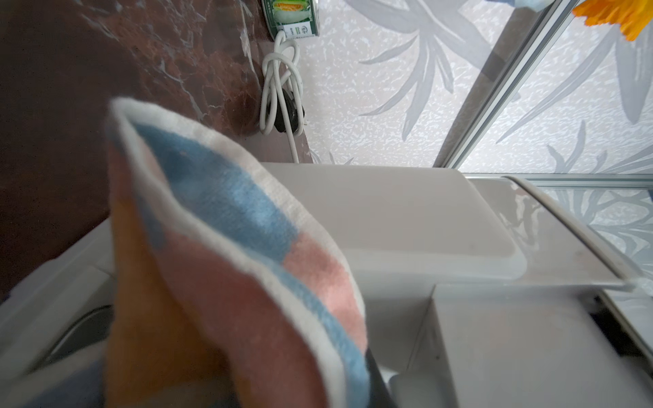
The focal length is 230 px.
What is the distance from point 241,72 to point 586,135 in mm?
756

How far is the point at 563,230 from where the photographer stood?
11.3cm

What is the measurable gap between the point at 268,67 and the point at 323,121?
0.28 m

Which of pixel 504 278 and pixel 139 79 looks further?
pixel 139 79

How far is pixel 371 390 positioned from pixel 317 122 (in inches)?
21.81

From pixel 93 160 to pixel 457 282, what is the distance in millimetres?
167

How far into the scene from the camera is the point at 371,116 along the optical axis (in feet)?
1.74

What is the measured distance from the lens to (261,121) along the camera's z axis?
276mm

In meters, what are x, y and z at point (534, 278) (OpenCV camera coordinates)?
(0.083, 0.028, 0.090)

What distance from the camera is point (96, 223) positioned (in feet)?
0.36

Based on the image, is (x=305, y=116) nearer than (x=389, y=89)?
No

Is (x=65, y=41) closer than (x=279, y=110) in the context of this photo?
Yes

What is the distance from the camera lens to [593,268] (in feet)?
0.31

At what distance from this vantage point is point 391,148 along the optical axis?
0.63m

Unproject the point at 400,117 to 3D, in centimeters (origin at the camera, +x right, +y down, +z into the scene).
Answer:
(17.4, -18.5, 52.9)

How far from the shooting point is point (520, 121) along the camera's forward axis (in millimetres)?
510

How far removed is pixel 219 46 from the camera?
0.20 m
